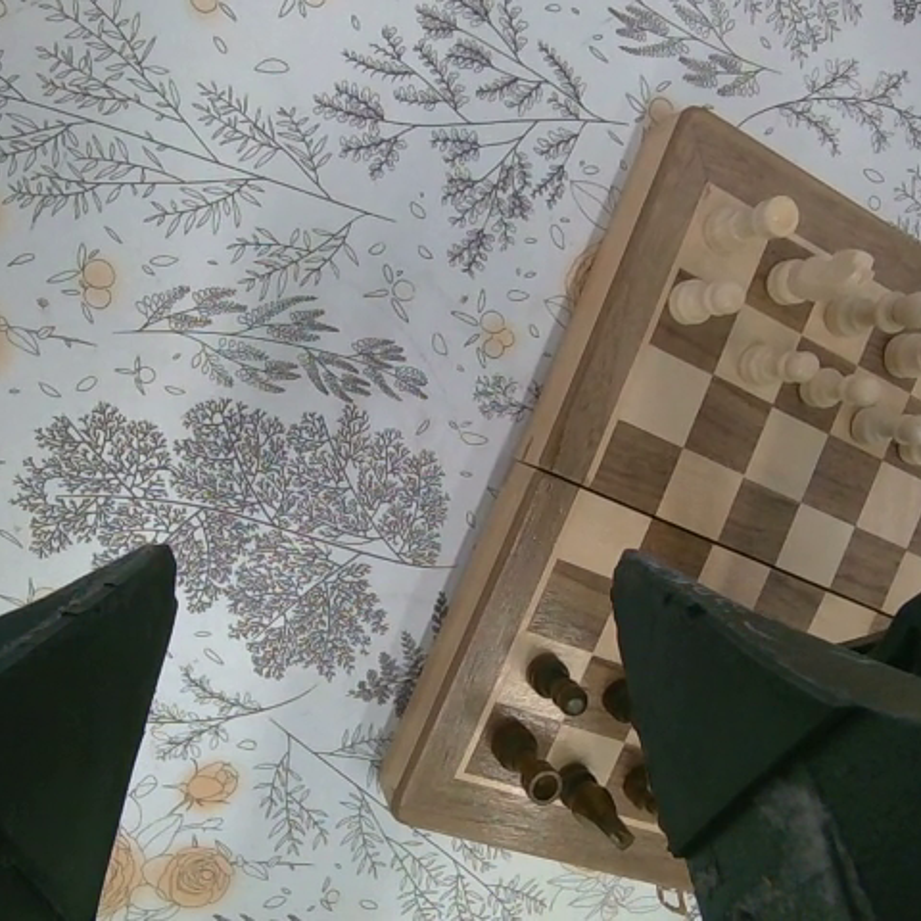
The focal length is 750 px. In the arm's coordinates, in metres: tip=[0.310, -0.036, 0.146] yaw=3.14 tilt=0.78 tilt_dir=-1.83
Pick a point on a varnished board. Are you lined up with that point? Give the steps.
Varnished board: at (534, 590)
Spot straight below the gripper: (302, 477)
Gap right in the image ~ 0.083 m
Gap up in the image ~ -0.041 m
Image right, in the arm's axes = (cos(yaw), sin(yaw)) = (cos(3.14), sin(3.14)) = (-1.000, 0.002)
Image up, in the arm's axes = (-sin(yaw), cos(yaw)) = (-0.002, -1.000)
Move = gap right * image right + gap up * image up = 0.083 * (-1.000, 0.002) + (-0.041) * (-0.002, -1.000) = (-0.083, 0.041) m
Target = tip + move = (0.310, -0.036) + (-0.083, 0.041) = (0.227, 0.005) m
Distance to move = sqrt((-0.083)**2 + 0.041**2) = 0.093 m
Lined up (within 0.02 m)? 0.093 >= 0.02, so no
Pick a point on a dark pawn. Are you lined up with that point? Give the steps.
Dark pawn: at (551, 680)
Spot straight below the gripper: (302, 477)
Gap right in the image ~ 0.085 m
Gap up in the image ~ -0.071 m
Image right, in the arm's axes = (cos(yaw), sin(yaw)) = (cos(3.14), sin(3.14)) = (-1.000, 0.002)
Image up, in the arm's axes = (-sin(yaw), cos(yaw)) = (-0.002, -1.000)
Move = gap right * image right + gap up * image up = 0.085 * (-1.000, 0.002) + (-0.071) * (-0.002, -1.000) = (-0.085, 0.071) m
Target = tip + move = (0.310, -0.036) + (-0.085, 0.071) = (0.225, 0.035) m
Distance to move = sqrt((-0.085)**2 + 0.071**2) = 0.111 m
Lined up (within 0.02 m)? 0.111 >= 0.02, so no
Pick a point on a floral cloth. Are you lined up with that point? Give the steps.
Floral cloth: at (196, 277)
Spot straight below the gripper: (302, 477)
Gap right in the image ~ -0.037 m
Gap up in the image ~ 0.072 m
Image right, in the arm's axes = (cos(yaw), sin(yaw)) = (cos(3.14), sin(3.14)) = (-1.000, 0.002)
Image up, in the arm's axes = (-sin(yaw), cos(yaw)) = (-0.002, -1.000)
Move = gap right * image right + gap up * image up = -0.037 * (-1.000, 0.002) + 0.072 * (-0.002, -1.000) = (0.037, -0.072) m
Target = tip + move = (0.310, -0.036) + (0.037, -0.072) = (0.347, -0.108) m
Distance to move = sqrt(0.037**2 + (-0.072)**2) = 0.081 m
Lined up (within 0.02 m)? 0.081 >= 0.02, so no
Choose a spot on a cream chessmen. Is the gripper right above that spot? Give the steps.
Cream chessmen: at (772, 382)
Spot straight below the gripper: (302, 477)
Gap right in the image ~ 0.171 m
Gap up in the image ~ 0.037 m
Image right, in the arm's axes = (cos(yaw), sin(yaw)) = (cos(3.14), sin(3.14)) = (-1.000, 0.002)
Image up, in the arm's axes = (-sin(yaw), cos(yaw)) = (-0.002, -1.000)
Move = gap right * image right + gap up * image up = 0.171 * (-1.000, 0.002) + 0.037 * (-0.002, -1.000) = (-0.171, -0.037) m
Target = tip + move = (0.310, -0.036) + (-0.171, -0.037) = (0.139, -0.073) m
Distance to move = sqrt((-0.171)**2 + (-0.037)**2) = 0.175 m
Lined up (within 0.02 m)? 0.175 >= 0.02, so no
